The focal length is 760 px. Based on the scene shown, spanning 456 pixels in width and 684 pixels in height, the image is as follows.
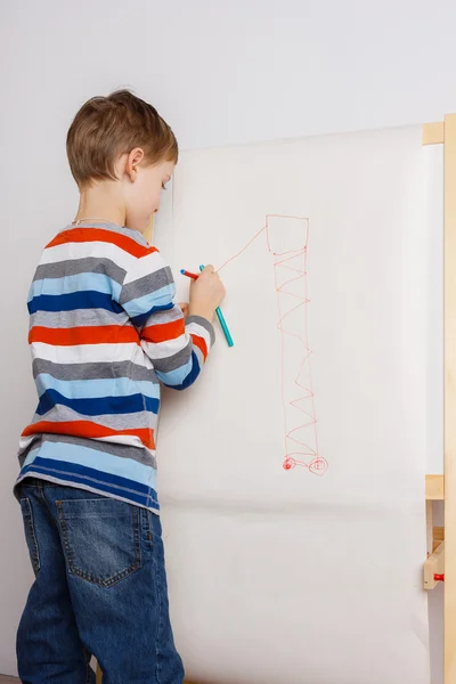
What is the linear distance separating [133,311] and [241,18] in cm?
75

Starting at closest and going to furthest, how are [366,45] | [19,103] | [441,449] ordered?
[441,449]
[366,45]
[19,103]

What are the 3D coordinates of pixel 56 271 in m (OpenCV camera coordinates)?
(-0.25, -0.10, 1.09)

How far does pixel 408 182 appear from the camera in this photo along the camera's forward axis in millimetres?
1099

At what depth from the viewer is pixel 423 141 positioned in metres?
1.10

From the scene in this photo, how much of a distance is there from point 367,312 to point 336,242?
0.12 m

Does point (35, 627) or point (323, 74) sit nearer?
point (35, 627)

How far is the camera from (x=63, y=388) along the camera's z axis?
40.8 inches

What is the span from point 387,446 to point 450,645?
279 mm

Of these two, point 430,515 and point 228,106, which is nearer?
point 430,515

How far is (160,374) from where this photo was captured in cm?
112

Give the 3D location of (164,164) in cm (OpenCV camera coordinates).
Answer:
(-10, -28, 118)

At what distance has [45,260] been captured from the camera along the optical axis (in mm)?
1116

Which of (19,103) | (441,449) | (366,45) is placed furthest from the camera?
(19,103)

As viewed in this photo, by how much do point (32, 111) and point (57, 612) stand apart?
107 cm

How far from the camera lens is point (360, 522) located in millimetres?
1073

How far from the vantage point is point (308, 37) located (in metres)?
1.43

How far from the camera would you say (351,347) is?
110 centimetres

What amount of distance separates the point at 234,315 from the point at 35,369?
32cm

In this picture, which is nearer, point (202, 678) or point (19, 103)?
point (202, 678)

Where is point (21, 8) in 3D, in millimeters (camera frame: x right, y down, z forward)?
(-462, -744, 1688)

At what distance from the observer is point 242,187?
3.97 feet

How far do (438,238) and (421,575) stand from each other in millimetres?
478
